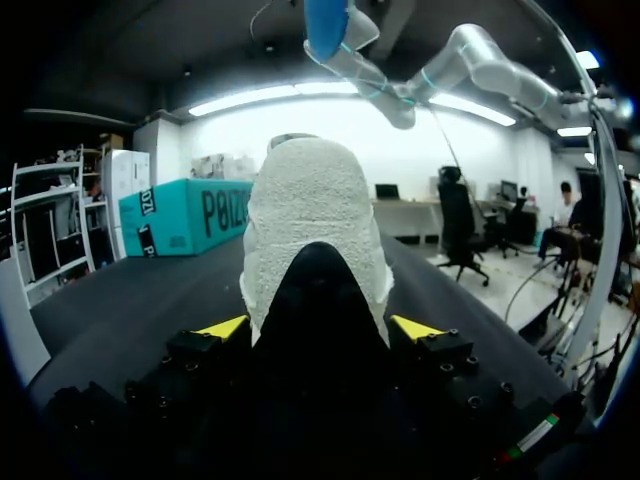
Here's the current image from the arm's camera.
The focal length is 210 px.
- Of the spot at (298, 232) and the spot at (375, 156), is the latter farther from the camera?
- yes
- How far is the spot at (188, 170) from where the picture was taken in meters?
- 3.1 meters
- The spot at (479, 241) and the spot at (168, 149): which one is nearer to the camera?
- the spot at (479, 241)
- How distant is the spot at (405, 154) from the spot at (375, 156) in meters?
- 0.5 meters
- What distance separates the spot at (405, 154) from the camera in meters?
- 2.9 meters
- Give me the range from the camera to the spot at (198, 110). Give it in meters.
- 2.5 meters
